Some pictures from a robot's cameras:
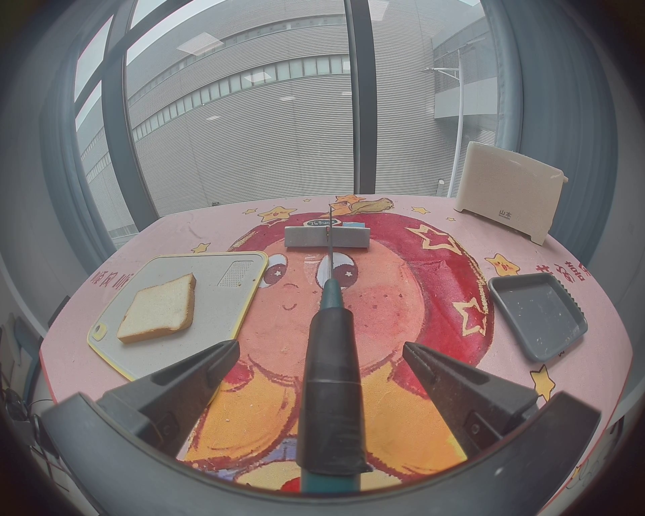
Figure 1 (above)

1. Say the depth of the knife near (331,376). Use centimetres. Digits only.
5.9
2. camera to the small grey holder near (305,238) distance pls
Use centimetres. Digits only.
22.7
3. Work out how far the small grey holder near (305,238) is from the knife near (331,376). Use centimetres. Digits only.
18.4
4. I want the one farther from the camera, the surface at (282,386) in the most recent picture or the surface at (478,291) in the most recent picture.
surface at (478,291) in the most recent picture
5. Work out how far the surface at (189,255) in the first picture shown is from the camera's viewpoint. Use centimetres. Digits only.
23.2
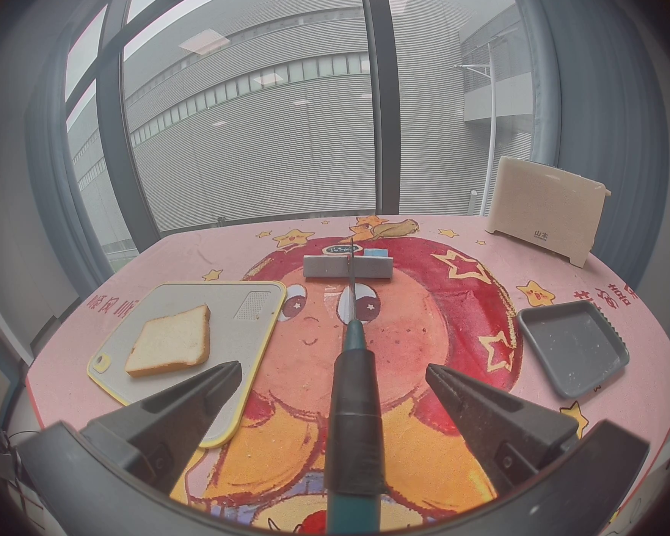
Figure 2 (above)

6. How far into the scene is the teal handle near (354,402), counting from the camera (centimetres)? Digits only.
7.0
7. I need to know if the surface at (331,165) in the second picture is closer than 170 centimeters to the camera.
Yes
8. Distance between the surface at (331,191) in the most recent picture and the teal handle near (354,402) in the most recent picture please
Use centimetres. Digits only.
85.4
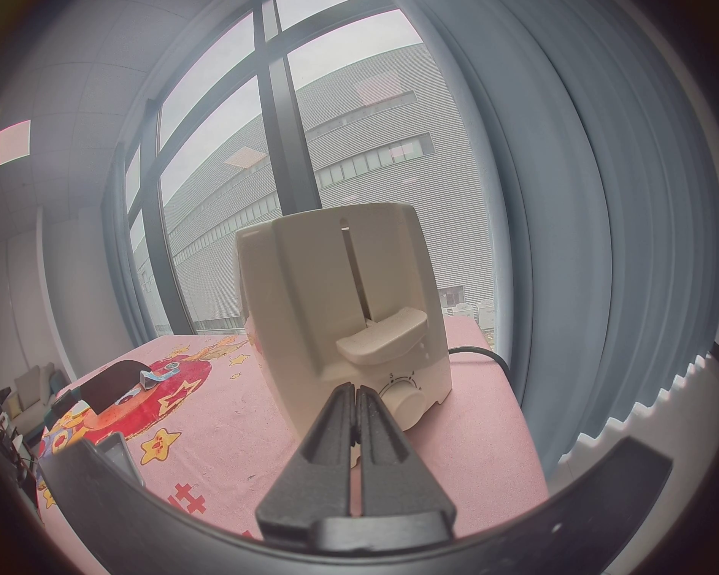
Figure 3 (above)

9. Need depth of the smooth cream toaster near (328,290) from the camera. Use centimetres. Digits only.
9.5
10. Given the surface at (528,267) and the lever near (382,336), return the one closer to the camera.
lever near (382,336)
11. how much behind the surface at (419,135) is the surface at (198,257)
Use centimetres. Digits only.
54.6
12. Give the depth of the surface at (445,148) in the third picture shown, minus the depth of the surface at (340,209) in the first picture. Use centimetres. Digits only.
13.4
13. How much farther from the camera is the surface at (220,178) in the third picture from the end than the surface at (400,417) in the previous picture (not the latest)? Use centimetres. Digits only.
69.6
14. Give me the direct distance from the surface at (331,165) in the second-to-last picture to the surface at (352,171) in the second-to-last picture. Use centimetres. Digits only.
9.1
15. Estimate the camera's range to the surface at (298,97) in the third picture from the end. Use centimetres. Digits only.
57.3
